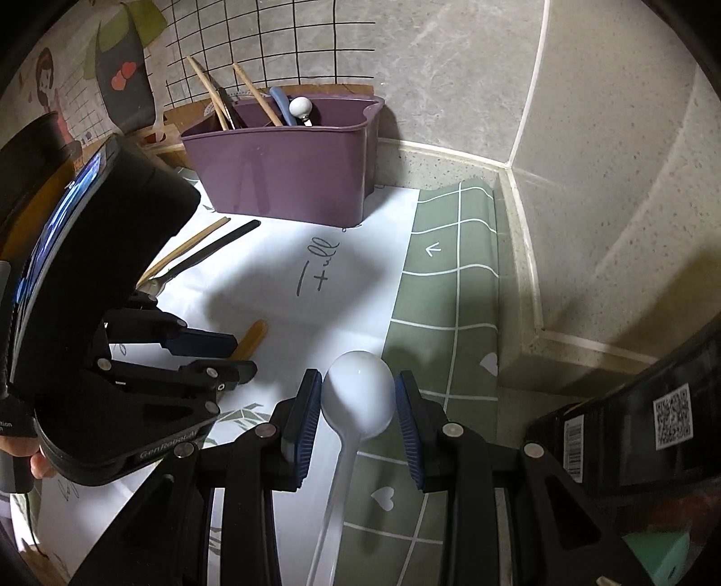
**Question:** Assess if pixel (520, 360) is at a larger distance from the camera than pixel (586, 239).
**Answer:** Yes.

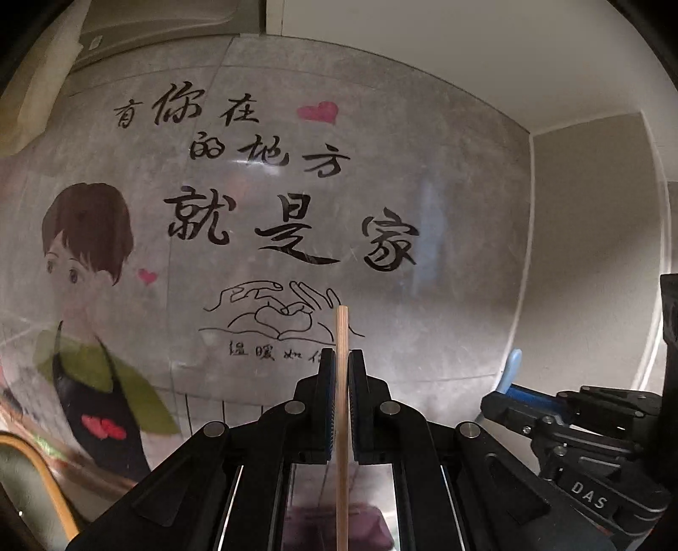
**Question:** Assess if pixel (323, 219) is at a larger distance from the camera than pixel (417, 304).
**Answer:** No.

